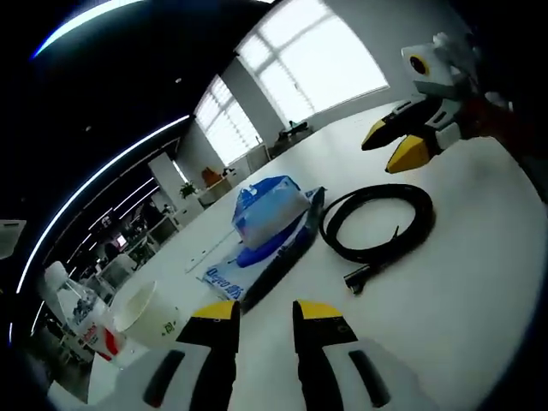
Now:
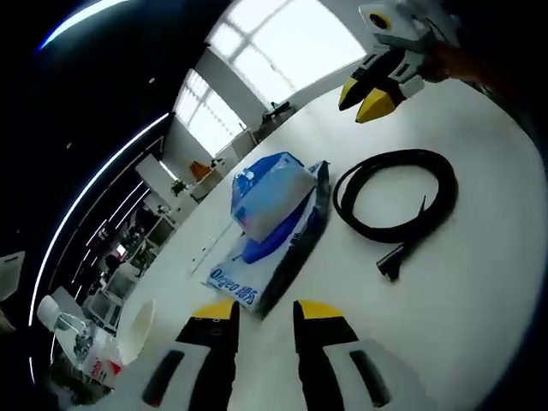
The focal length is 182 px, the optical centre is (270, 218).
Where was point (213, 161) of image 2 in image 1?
[225, 170]
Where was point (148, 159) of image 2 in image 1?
[162, 157]
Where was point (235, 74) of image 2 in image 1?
[258, 87]
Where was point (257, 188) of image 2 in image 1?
[258, 204]
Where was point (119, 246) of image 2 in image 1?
[120, 236]
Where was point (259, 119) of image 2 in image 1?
[275, 135]
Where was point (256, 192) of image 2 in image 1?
[256, 207]
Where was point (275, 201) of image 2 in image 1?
[271, 217]
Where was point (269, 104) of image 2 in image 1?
[287, 123]
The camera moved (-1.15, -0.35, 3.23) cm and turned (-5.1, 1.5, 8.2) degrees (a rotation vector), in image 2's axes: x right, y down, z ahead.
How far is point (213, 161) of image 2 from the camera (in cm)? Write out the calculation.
In image 1: (225, 170)
Lens distortion: small
Without the rotation = (225, 170) rotated by (5.1, -1.5, -8.2) degrees = (211, 159)
Shift in x = 211 − 213 = -2 px, too small to triangulate
Depth ≈ 362.4 cm
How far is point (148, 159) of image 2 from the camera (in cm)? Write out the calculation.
In image 1: (162, 157)
Lens distortion: too large to triangulate
Depth ≈ 475.1 cm
